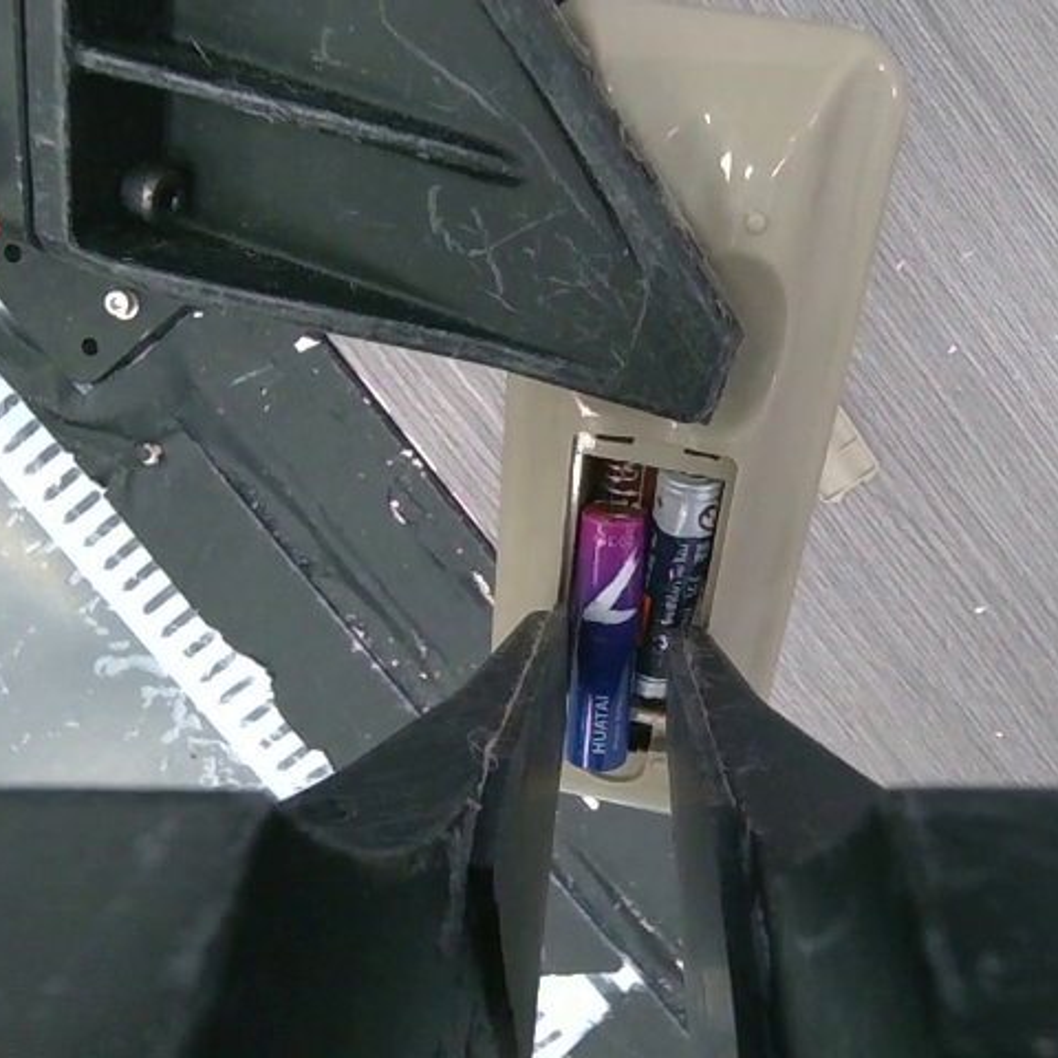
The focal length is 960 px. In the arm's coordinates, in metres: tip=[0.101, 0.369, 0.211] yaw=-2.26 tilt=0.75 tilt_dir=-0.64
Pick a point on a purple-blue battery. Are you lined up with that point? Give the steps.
Purple-blue battery: at (609, 534)
Where the gripper would land if lowered straight down: (611, 639)
Gap right in the image ≈ 0.001 m
Gap up in the image ≈ 0.018 m
Image right, in the arm's axes = (cos(yaw), sin(yaw)) = (cos(-2.26), sin(-2.26)) = (-0.636, -0.772)
Image up, in the arm's axes = (-sin(yaw), cos(yaw)) = (0.772, -0.636)
Move = gap right × image right + gap up × image up = 0.001 × (-0.636, -0.772) + 0.018 × (0.772, -0.636) = (0.013, -0.012) m
New position = tip + move = (0.101, 0.369) + (0.013, -0.012) = (0.114, 0.357) m
Length of the move = √(0.013² + (-0.012)²) = 0.018 m
Lined up (within 0.02 m)? 0.018 < 0.02, so yes
